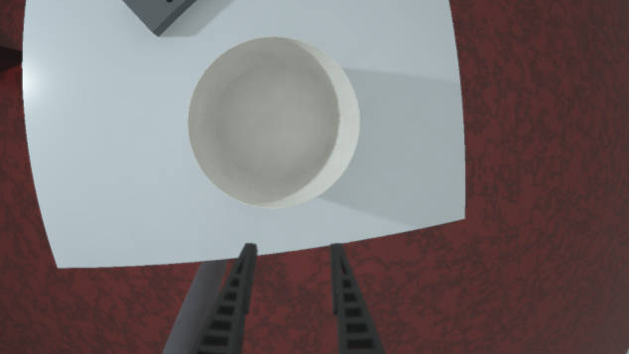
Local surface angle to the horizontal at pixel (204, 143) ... 80 degrees
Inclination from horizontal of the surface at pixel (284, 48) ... 80 degrees
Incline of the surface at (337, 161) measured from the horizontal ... 81 degrees
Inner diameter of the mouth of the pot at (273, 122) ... 0.200 metres
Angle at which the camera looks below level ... 77 degrees
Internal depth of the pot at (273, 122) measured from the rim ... 0.092 metres
